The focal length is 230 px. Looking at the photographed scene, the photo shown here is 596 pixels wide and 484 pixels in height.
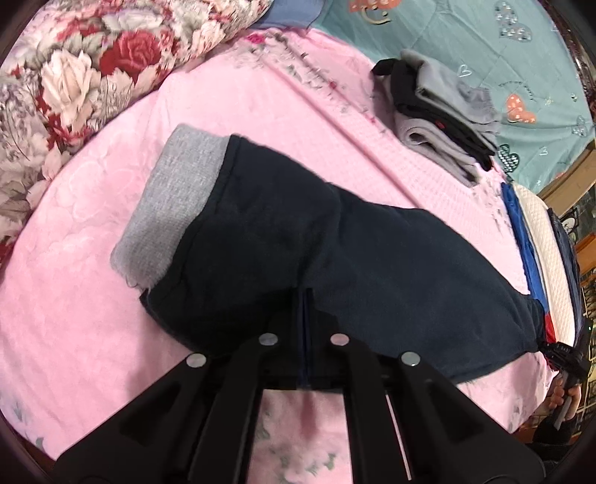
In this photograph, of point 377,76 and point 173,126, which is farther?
point 377,76

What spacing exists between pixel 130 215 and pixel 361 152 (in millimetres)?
255

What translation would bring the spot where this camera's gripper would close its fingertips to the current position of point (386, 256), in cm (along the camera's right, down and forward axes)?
(6.3, -2.1, 2.2)

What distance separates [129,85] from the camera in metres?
0.14

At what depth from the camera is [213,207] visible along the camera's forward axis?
11.0 cm

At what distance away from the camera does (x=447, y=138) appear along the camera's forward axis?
0.957 feet

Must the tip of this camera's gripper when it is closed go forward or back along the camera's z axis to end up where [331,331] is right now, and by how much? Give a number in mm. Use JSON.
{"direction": "back", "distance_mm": 48}

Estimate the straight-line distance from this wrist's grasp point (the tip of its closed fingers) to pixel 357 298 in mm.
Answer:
37

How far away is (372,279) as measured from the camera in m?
0.14

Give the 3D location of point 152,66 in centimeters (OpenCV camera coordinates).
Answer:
(-15.3, -18.0, 15.2)

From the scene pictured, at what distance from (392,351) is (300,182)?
12.3 cm

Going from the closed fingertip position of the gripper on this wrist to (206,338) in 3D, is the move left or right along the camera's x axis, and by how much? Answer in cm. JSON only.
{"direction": "left", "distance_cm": 4.2}

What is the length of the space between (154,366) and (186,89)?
0.891 ft

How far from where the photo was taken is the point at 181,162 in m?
0.11

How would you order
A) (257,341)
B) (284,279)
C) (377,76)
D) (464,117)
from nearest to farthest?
(257,341) → (284,279) → (464,117) → (377,76)

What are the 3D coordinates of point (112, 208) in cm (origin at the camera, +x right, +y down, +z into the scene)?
(-12.9, -2.0, 12.1)

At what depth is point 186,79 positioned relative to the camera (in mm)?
211

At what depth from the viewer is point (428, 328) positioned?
0.14m

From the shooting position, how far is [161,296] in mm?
90

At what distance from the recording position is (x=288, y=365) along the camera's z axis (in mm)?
67

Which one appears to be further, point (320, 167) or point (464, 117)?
point (464, 117)

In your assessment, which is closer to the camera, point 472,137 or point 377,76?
point 472,137

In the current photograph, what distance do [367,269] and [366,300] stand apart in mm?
20

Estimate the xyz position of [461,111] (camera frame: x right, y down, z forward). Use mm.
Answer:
(267, -204, 260)

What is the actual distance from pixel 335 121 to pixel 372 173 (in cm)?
8.8

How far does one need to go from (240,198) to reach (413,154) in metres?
0.32

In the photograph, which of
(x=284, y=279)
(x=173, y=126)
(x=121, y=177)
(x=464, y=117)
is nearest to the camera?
(x=284, y=279)
